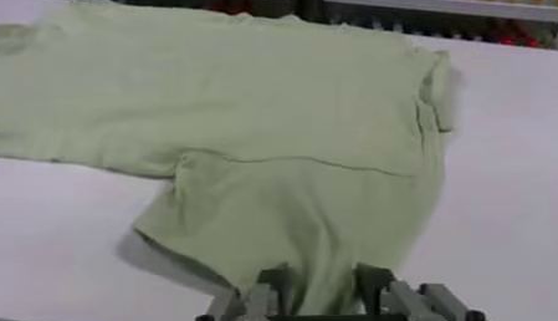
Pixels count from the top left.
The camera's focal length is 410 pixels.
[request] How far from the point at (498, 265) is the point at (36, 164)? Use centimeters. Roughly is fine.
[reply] 36
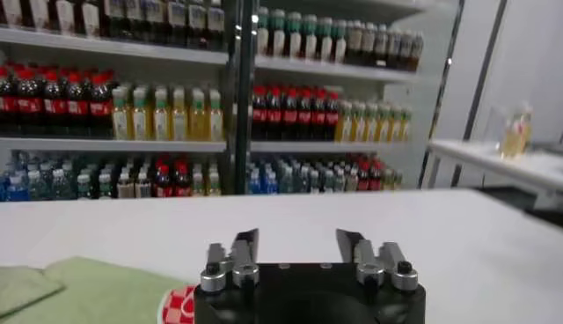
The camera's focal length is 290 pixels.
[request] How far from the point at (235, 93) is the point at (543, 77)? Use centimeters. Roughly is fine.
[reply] 302
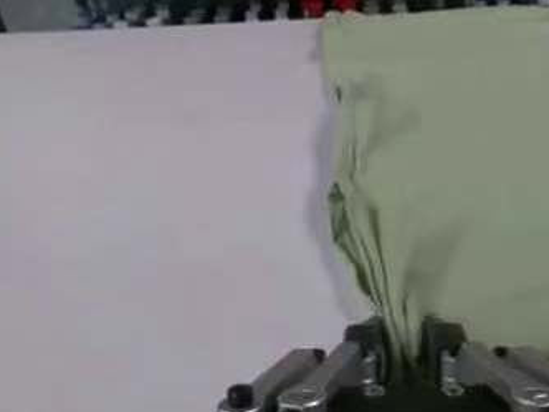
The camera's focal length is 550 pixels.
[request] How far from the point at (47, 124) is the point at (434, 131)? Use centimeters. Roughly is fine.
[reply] 29
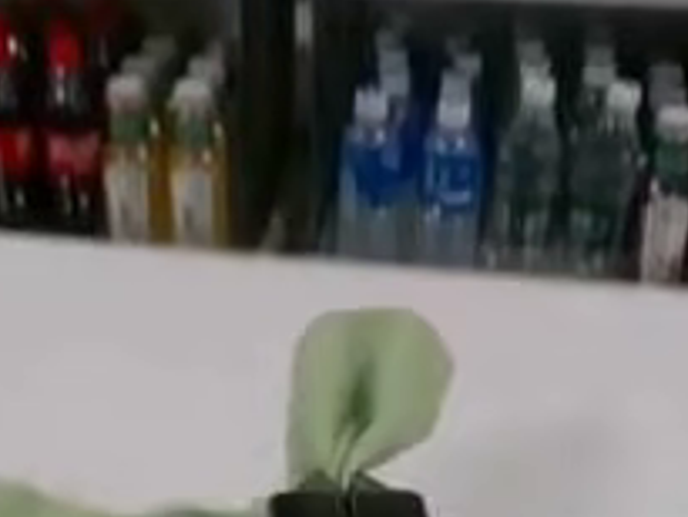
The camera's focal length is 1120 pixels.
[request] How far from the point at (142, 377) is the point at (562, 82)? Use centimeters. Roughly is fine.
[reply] 93
